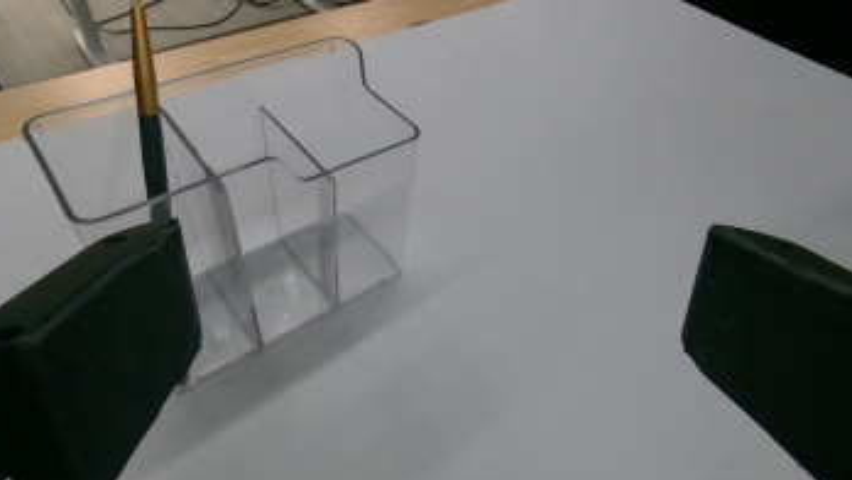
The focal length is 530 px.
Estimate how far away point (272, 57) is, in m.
0.21
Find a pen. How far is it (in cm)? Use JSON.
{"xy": [150, 128], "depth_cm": 19.0}
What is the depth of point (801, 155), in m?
0.39
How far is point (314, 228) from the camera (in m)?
0.21
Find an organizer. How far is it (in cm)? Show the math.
Pixel: (290, 145)
Edge pixels: (192, 77), (317, 316)
Size in pixels = sqrt((317 - 192)^2 + (316 - 77)^2) = 270 px
Actual size: about 11.1 cm
Depth = focal length * actual size / size in pixels = 530 * 11.1 / 270 = 21.8 cm
